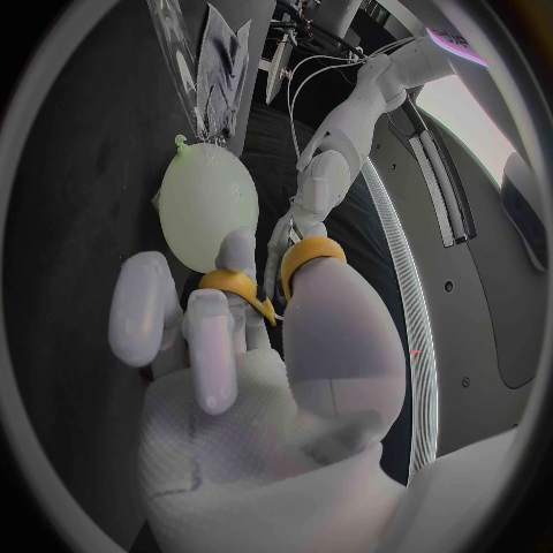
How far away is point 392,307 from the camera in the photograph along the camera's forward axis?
117.7cm

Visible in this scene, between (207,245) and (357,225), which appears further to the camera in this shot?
(357,225)

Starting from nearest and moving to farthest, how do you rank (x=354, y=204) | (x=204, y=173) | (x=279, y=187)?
(x=204, y=173) < (x=279, y=187) < (x=354, y=204)

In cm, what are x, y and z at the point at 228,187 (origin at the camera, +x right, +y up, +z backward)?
(-5.3, 8.7, -17.4)

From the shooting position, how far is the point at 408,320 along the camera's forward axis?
3.706 feet

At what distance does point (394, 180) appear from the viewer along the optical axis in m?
1.431

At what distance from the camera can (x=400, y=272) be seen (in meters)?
1.302

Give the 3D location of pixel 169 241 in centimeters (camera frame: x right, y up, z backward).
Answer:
(-14.0, 3.7, -18.3)

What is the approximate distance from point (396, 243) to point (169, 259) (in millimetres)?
1939

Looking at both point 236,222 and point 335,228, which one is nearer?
point 236,222

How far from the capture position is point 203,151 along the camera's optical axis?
15.3cm

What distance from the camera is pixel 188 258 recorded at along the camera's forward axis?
195mm

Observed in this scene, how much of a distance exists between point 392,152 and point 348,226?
4.324ft

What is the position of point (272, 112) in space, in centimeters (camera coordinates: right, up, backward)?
(0.3, 191.3, -179.9)

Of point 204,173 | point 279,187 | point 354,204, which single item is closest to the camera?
point 204,173

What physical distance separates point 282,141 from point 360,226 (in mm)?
1120

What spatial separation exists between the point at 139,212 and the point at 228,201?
0.409 feet

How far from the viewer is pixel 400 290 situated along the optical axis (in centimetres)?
127.1

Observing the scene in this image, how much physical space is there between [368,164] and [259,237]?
2182 millimetres

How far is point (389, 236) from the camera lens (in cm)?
147.1

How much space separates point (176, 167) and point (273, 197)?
3.290 ft

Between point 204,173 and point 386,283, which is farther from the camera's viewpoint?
point 386,283

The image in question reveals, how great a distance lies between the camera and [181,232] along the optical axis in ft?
0.563
